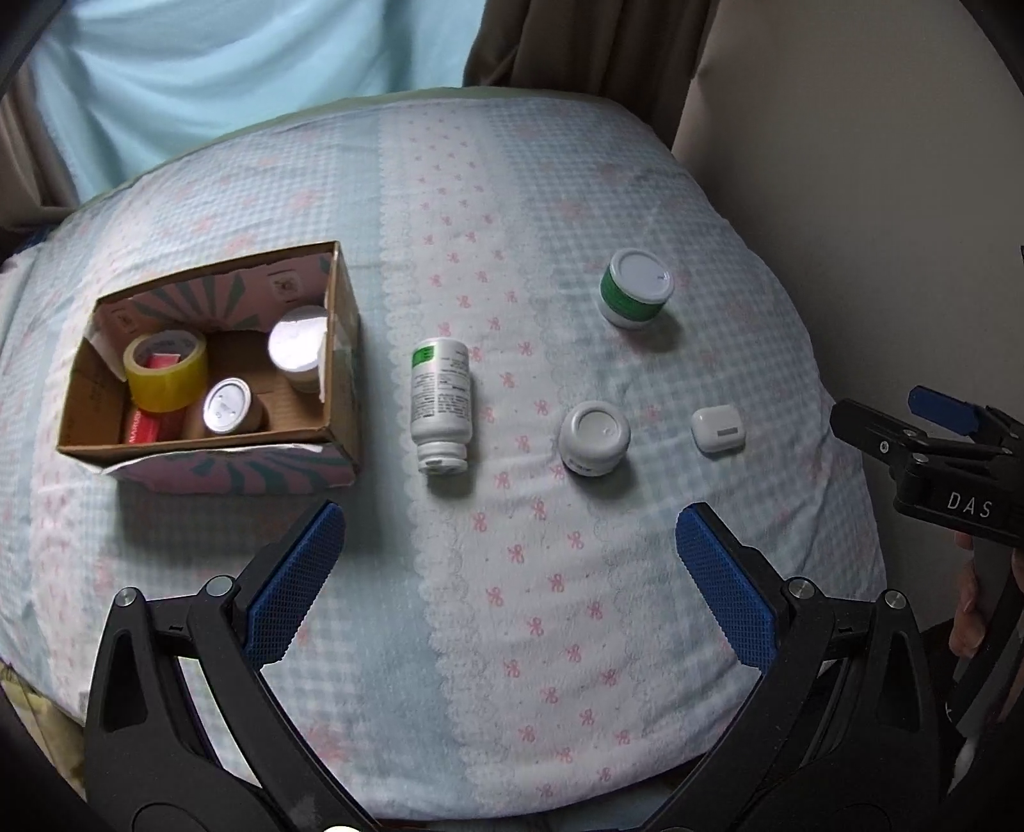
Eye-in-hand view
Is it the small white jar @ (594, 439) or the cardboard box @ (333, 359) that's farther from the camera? The small white jar.
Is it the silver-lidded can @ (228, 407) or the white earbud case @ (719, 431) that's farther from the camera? The white earbud case.
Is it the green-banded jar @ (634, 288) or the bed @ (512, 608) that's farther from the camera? The green-banded jar.
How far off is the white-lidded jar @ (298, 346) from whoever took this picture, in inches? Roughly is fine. ~12 inches.
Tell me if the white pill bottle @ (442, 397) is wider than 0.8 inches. Yes.
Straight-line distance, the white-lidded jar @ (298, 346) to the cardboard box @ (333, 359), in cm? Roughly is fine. ~8 centimetres.
